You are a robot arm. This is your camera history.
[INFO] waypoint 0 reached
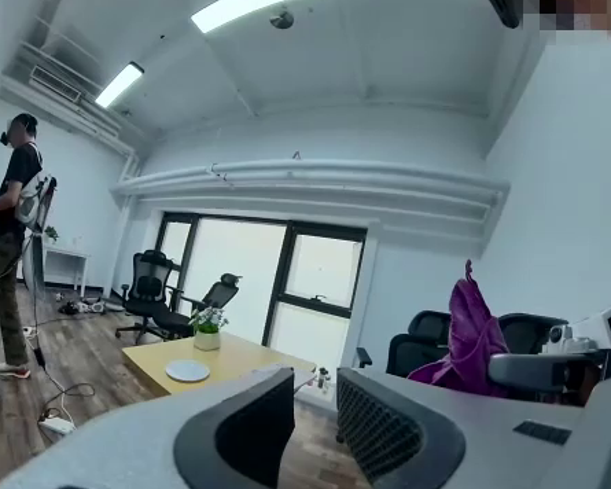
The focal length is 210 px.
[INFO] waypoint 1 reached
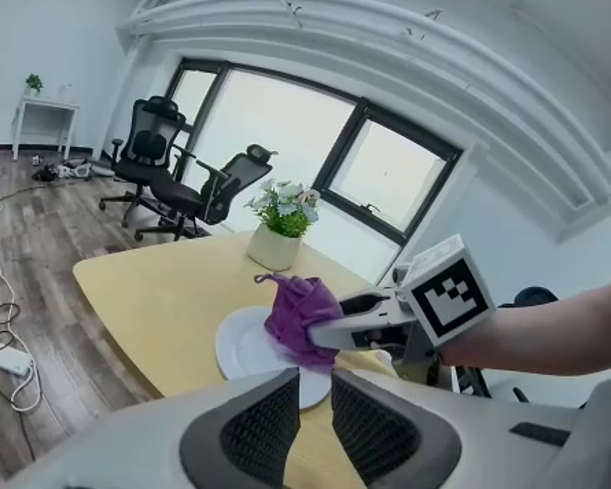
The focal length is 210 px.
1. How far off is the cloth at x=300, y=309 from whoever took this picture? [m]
0.23 m
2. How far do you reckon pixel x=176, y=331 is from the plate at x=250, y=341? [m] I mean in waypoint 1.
0.09 m
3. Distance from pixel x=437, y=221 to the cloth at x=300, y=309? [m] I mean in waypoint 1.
1.46 m
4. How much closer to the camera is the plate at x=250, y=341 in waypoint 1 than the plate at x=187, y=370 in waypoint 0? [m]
0.36 m
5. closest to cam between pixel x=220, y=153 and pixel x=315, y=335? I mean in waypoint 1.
pixel x=315, y=335
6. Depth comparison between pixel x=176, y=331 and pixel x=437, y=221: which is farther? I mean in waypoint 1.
pixel x=437, y=221
